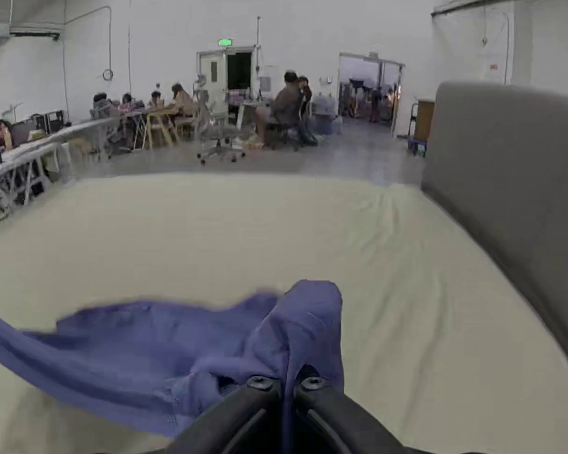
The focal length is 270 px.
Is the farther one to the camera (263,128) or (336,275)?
(263,128)

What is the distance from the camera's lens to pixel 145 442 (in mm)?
212

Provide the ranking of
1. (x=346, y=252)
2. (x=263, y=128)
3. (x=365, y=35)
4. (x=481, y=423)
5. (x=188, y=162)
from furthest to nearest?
(x=365, y=35) > (x=263, y=128) > (x=188, y=162) > (x=346, y=252) > (x=481, y=423)

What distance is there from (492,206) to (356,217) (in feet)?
1.415

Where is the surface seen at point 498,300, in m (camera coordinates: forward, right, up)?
(0.466, 0.498, -0.157)

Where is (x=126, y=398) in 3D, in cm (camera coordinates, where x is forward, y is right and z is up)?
(25.9, -20.9, -22.0)

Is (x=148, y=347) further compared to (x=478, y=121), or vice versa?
(x=478, y=121)

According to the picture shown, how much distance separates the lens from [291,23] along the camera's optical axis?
212.16 inches

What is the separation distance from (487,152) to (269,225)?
715 mm

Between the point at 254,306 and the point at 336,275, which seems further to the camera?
the point at 336,275

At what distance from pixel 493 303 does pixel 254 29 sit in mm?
7221

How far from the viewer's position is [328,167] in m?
3.461

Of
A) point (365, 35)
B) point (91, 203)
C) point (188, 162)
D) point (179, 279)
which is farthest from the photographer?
point (365, 35)

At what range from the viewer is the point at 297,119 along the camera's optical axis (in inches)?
158.12

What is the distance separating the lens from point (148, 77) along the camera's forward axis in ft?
19.146

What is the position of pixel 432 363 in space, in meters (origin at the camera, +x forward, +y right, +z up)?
(0.343, 0.239, -0.213)

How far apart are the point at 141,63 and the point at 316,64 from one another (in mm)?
4587

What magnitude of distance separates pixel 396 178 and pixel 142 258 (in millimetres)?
3341

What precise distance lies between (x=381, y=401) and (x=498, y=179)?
69.5 cm

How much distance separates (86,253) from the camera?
0.599m

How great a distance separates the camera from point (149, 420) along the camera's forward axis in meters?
0.226

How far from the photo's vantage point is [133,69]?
18.613 ft

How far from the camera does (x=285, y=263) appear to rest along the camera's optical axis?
588mm
